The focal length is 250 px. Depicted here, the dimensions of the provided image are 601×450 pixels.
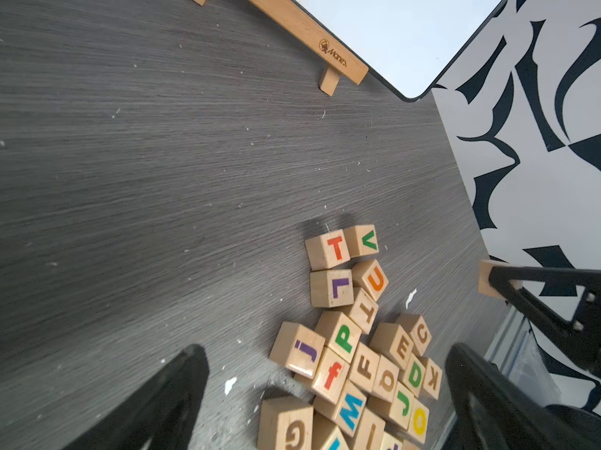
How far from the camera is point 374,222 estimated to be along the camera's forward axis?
324 millimetres

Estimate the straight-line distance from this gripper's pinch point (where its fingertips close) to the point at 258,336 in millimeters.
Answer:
130

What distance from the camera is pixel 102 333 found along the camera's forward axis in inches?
6.46

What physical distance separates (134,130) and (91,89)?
1.36 inches

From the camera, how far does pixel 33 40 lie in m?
0.174

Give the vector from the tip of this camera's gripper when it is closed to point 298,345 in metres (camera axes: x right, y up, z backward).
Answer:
(-0.008, -0.039, -0.103)

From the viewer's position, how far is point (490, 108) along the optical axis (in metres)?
0.500

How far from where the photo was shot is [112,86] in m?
0.193

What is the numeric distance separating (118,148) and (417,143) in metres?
0.428

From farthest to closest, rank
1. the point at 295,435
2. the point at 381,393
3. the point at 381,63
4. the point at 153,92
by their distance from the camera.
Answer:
the point at 381,63, the point at 381,393, the point at 153,92, the point at 295,435

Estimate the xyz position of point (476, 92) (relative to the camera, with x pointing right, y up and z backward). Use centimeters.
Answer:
(38.3, 27.2, -51.4)

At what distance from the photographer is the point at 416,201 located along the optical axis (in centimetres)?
38.9

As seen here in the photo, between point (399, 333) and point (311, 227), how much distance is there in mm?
141

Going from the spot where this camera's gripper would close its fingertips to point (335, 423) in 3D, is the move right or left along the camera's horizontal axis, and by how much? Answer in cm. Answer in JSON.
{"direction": "right", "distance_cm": 2.1}

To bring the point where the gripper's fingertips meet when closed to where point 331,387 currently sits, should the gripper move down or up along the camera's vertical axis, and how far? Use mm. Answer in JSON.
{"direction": "down", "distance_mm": 75}

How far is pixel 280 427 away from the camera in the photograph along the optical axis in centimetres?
17.9

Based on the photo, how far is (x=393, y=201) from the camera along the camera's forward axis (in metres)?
0.355

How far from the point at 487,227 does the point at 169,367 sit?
26.11 inches

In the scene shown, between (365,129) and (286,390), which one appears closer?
(286,390)

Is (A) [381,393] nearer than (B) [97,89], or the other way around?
(B) [97,89]

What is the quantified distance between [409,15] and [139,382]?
386mm

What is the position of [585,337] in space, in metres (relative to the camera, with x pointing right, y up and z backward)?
(0.188, -0.070, -0.154)

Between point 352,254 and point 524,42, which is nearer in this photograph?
point 352,254

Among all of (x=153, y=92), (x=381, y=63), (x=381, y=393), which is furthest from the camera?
(x=381, y=63)

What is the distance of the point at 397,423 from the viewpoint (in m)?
0.235

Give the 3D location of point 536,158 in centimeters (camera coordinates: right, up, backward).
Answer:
(46.3, 12.3, -45.7)

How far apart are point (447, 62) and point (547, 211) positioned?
37.7 centimetres
